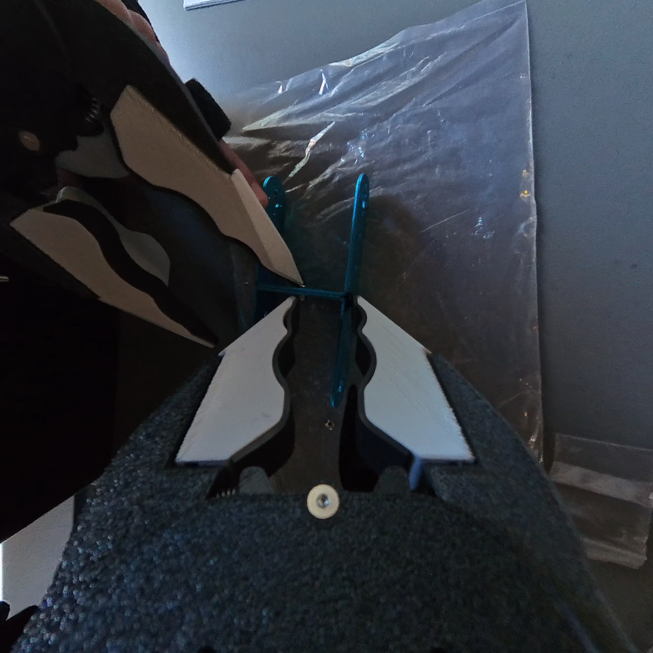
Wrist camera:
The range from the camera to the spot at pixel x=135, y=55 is 90 mm.
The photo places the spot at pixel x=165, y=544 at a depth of 46 mm.
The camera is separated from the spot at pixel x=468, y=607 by 40 mm.
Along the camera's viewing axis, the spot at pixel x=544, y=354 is 137 mm out.
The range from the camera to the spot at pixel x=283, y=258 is 144 mm.
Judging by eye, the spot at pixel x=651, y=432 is 125 mm from the camera.
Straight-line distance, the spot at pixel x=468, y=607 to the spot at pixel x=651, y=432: 154 mm.
